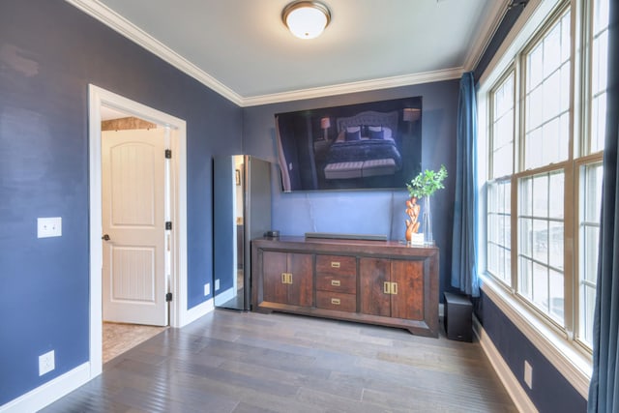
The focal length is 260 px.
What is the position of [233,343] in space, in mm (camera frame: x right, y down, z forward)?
(-694, 1255, 2377)

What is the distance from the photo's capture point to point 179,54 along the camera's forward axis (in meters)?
2.57

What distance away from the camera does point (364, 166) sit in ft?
10.0

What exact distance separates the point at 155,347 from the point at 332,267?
1.79 meters

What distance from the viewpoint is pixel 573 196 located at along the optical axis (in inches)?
47.8

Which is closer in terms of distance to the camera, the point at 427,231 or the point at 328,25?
the point at 328,25

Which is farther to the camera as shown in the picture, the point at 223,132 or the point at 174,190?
the point at 223,132

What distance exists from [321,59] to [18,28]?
2184mm

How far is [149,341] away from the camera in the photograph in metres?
2.41

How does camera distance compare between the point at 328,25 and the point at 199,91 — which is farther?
the point at 199,91

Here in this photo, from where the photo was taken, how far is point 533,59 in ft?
5.49

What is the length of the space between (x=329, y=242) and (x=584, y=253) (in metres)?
2.00

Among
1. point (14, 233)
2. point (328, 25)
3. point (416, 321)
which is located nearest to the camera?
point (14, 233)

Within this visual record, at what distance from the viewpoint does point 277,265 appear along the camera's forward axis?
301 centimetres

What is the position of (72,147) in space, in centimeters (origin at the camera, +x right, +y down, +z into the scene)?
(-164, -41, 179)

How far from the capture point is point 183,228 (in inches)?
106

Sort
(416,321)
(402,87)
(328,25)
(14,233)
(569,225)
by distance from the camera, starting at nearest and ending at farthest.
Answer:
1. (569,225)
2. (14,233)
3. (328,25)
4. (416,321)
5. (402,87)

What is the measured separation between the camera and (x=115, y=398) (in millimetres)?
1713

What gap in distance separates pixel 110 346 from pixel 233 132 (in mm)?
2689

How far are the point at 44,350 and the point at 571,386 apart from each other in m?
2.86

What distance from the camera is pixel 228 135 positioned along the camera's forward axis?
136 inches

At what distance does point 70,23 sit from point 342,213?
9.54 feet

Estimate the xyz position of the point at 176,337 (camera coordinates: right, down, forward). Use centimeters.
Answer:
(-128, 125, 250)
